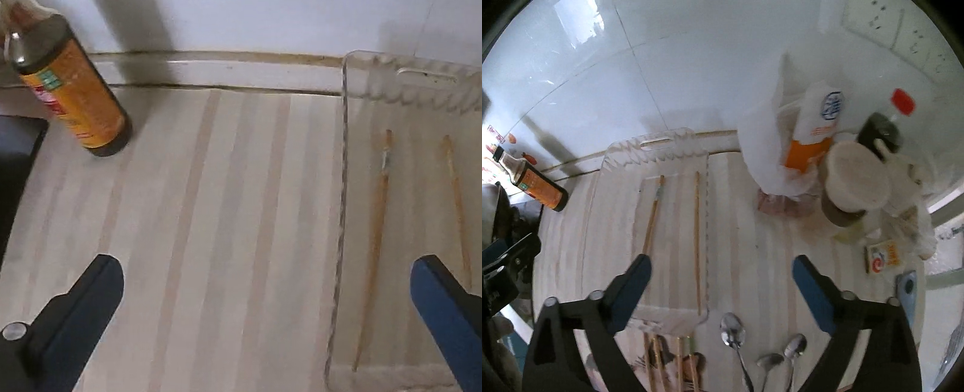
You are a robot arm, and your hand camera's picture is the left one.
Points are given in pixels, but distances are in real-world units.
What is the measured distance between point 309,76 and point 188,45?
0.134 metres

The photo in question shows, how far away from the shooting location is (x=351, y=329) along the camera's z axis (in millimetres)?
278

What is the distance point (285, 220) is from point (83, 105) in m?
0.215

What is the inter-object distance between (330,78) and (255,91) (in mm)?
85

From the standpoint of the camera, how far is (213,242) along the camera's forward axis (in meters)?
0.323

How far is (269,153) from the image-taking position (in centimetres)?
34.8

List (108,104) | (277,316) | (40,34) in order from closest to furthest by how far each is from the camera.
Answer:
1. (40,34)
2. (277,316)
3. (108,104)

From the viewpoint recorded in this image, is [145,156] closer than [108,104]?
No

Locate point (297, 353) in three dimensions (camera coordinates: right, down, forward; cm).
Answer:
(4.6, 13.7, 27.8)

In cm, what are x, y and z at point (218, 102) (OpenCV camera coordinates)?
(-2.6, -10.3, 37.7)

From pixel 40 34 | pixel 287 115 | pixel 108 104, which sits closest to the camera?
pixel 40 34

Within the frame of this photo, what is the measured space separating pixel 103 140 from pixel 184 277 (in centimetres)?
16.3

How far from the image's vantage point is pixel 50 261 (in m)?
0.336

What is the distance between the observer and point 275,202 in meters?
0.329

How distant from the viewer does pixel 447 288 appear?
3.24 inches

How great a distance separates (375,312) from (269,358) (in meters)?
0.100

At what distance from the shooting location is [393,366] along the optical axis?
10.21 inches

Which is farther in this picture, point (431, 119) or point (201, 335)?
point (431, 119)

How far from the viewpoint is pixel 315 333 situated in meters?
0.282

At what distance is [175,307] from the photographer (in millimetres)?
306

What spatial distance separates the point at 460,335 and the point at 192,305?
26.1 cm

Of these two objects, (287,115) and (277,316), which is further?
(287,115)

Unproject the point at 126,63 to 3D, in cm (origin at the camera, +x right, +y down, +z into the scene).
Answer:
(-13.8, -15.2, 37.4)
